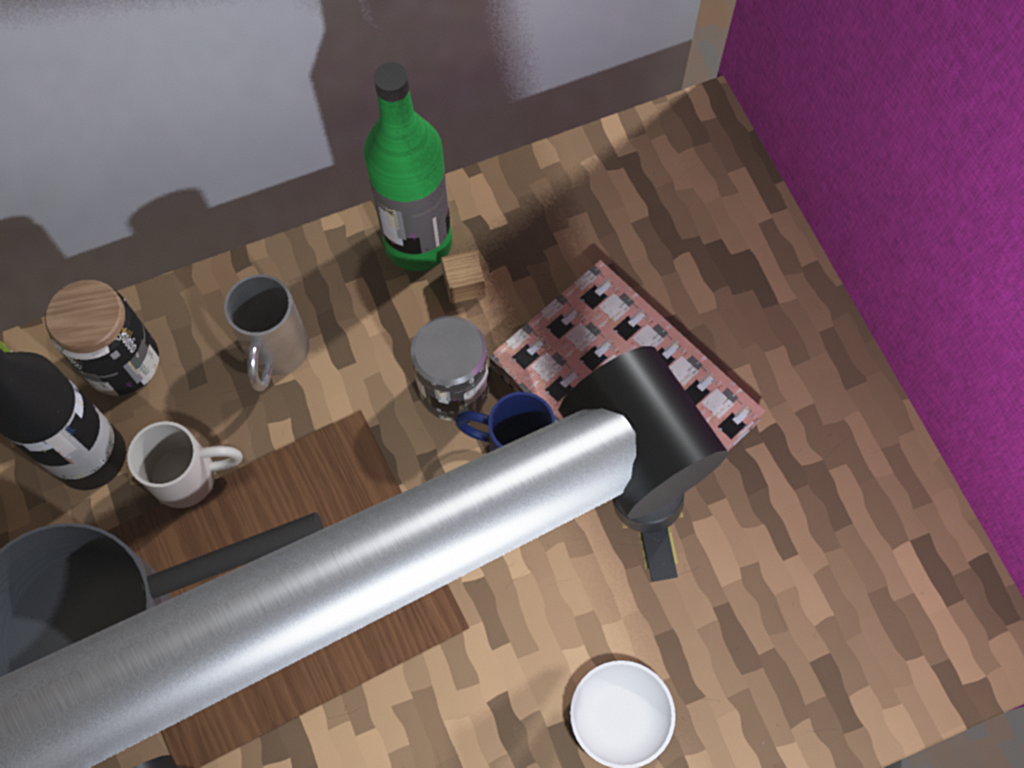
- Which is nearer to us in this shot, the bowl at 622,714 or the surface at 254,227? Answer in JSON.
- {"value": "bowl at 622,714"}
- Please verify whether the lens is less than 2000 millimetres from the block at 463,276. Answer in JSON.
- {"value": true}
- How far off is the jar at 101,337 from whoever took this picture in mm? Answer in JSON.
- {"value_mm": 1128}
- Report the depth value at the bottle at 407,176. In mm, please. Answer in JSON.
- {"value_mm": 1114}
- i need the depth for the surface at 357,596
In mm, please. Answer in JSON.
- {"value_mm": 618}
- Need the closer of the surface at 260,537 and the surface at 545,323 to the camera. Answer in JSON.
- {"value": "surface at 260,537"}
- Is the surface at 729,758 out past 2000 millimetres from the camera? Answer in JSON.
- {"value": false}
